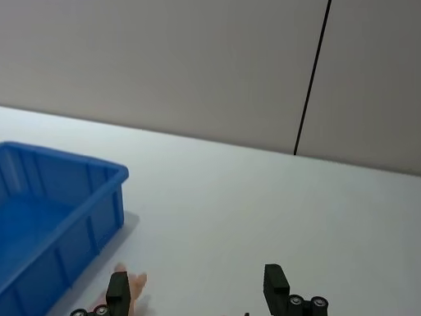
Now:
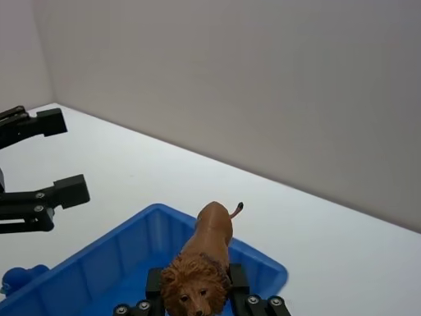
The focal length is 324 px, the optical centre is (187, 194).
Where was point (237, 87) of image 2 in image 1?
[81, 41]
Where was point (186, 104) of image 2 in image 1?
[37, 66]
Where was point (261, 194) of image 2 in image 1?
[120, 139]
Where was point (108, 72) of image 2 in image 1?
out of view
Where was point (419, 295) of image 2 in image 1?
[247, 186]
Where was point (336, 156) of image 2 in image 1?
[177, 94]
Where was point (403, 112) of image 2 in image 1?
[216, 45]
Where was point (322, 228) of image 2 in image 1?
[173, 155]
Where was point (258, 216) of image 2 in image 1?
[117, 154]
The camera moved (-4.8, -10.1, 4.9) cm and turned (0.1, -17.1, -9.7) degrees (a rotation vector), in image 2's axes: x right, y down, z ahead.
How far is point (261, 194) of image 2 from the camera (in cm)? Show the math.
In image 1: (120, 139)
Lens distortion: small
Without the rotation = (120, 139) rotated by (-0.1, 17.1, 9.7) degrees = (227, 138)
Shift in y = 138 - 194 = -56 px
Pixels from centre = 138 - 194 = -56 px
Depth = (focal length * move down - pixels from centre * move ahead) / shift = (324 * (-10.1) - (-56) * 4.9) / (-56) = (-3272.4 - (-274.4)) / (-56) = -2998 / (-56) = 53.5 cm
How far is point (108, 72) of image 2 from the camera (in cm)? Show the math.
In image 1: out of view, so can't triangulate
Estimated depth ≈ 70.4 cm
